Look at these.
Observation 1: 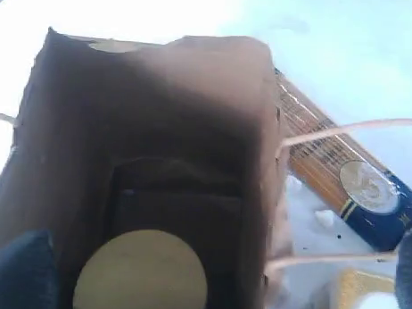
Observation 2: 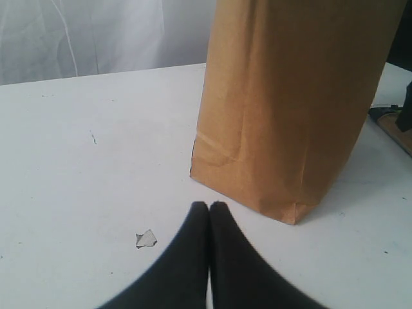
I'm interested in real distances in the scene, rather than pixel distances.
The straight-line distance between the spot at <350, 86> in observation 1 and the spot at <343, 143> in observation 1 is 12.8 cm.
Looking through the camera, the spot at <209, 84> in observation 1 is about 30.3 cm away.
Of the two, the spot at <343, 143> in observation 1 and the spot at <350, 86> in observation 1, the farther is the spot at <350, 86> in observation 1.
